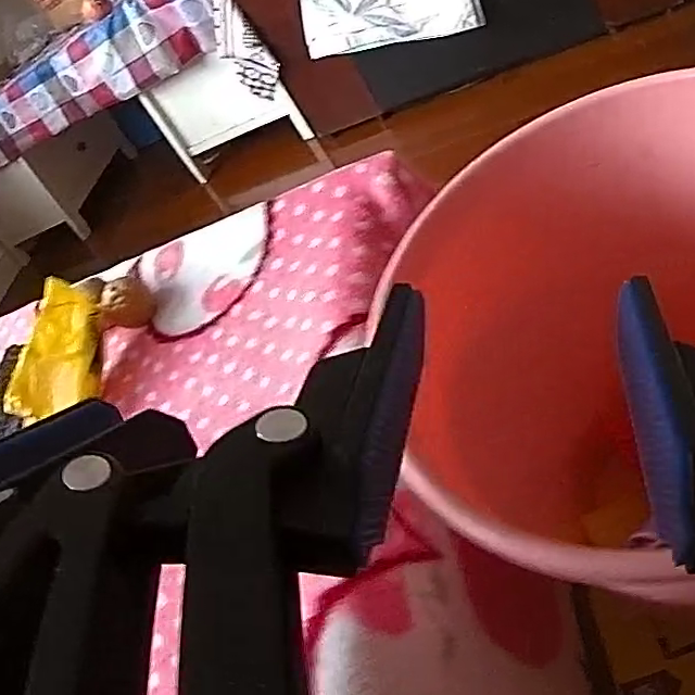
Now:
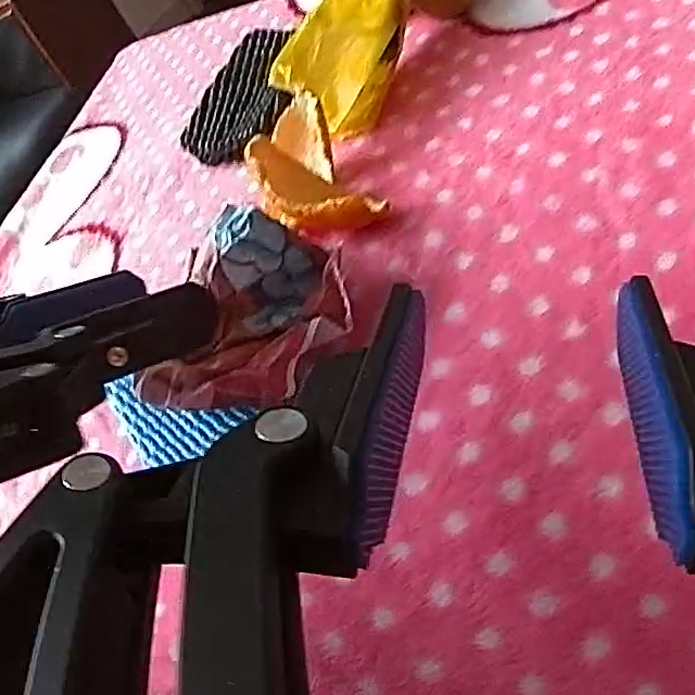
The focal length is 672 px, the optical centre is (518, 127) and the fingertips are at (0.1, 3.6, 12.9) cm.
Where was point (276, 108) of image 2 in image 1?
[22, 424]
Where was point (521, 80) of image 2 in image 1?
[180, 386]
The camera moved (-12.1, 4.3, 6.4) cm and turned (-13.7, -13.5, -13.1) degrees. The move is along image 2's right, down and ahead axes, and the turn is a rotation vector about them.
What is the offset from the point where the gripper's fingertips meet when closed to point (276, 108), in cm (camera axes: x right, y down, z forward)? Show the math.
In image 1: (22, 424)
Lens distortion: too large to triangulate
Estimated depth ≈ 31.7 cm
Right of the camera ≈ -12.0 cm
Down from the camera ≈ -1.0 cm
Offset = (right, down, depth) - fingertips = (-12.0, -1.0, 31.7) - (0.1, 3.6, 12.9) = (-12.1, -4.6, 18.8) cm
Would the fingertips close on that exact spot? no
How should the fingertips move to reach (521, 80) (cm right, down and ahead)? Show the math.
In image 1: (180, 386)
Lens distortion: too large to triangulate
Estimated depth ≈ 29.8 cm
Right of the camera = (x - centre x) · depth / focal length = (521 - 518) · 29.8 / 672 = 0.1 cm
Down from the camera = (y - centre y) · depth / focal length = (80 - 127) · 29.8 / 672 = -2.1 cm
Offset = (right, down, depth) - fingertips = (0.1, -2.1, 29.8) - (0.1, 3.6, 12.9) = (0.0, -5.7, 16.9) cm
Would the fingertips close on that exact spot? no
